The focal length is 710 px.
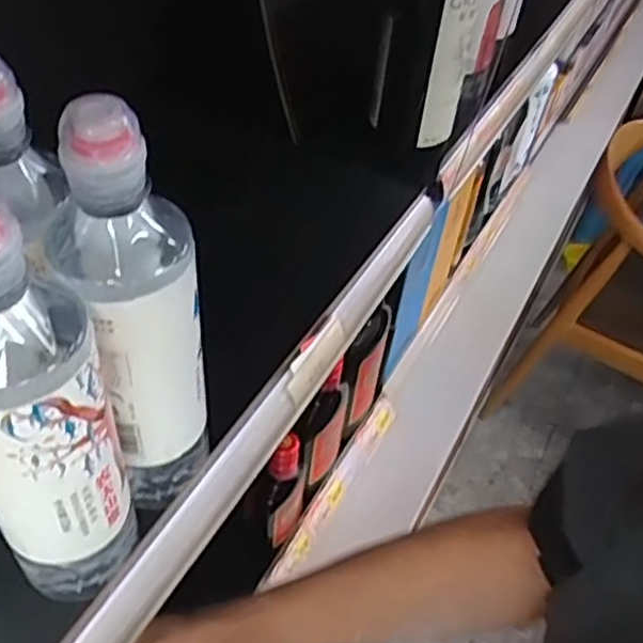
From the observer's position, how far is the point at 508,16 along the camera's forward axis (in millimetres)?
719

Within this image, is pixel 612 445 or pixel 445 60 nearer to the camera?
pixel 612 445

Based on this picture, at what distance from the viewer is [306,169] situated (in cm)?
66.5

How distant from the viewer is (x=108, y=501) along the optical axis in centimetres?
31.7

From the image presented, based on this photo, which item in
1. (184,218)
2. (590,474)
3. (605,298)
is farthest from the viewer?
(605,298)

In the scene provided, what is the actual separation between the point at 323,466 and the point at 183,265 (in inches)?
17.91

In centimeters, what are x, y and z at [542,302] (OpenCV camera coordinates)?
(70.2, -5.9, 234.4)

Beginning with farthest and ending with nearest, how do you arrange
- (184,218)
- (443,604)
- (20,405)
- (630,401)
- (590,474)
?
1. (630,401)
2. (443,604)
3. (590,474)
4. (184,218)
5. (20,405)

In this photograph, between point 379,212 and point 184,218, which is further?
point 379,212

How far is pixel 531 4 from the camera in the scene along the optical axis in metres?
1.100

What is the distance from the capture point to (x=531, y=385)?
2254 millimetres

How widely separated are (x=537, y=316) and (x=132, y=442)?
2.131 metres

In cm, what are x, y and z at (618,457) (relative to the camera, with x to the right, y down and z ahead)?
(15.1, 7.0, 37.4)

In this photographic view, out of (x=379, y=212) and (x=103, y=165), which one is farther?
(x=379, y=212)

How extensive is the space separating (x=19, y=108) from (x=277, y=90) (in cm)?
38.2

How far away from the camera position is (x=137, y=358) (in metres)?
0.309

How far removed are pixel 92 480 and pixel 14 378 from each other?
0.234ft

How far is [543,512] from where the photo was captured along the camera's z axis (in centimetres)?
39.1

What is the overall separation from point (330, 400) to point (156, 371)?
1.130 feet

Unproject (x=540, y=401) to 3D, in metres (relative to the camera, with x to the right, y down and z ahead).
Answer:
(0.677, 0.248, 2.264)

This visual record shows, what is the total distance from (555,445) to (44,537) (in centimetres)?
177.2

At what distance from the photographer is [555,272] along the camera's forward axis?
7.700 ft

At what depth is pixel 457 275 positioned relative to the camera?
1037 mm
